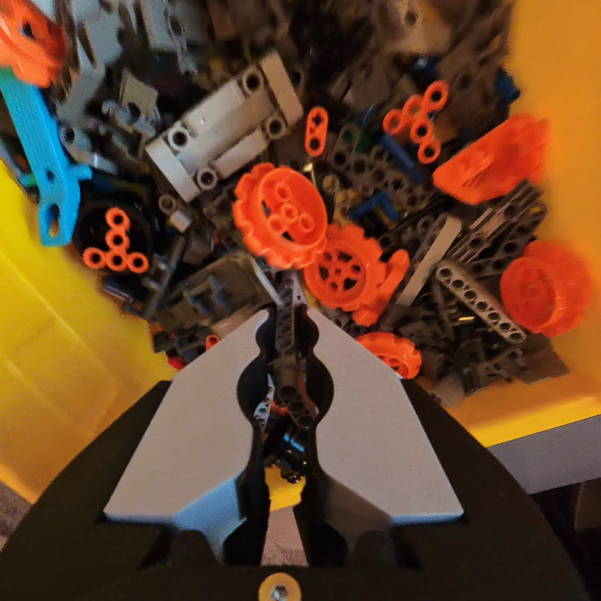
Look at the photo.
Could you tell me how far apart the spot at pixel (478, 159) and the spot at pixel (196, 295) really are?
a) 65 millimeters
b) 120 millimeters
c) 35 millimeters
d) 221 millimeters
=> b
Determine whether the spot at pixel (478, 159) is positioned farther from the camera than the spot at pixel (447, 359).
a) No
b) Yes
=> a
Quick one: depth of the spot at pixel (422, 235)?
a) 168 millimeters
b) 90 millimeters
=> a
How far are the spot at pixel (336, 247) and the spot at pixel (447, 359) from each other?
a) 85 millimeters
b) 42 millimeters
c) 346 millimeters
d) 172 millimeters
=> a
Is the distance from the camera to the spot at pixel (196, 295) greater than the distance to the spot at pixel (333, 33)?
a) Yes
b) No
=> a
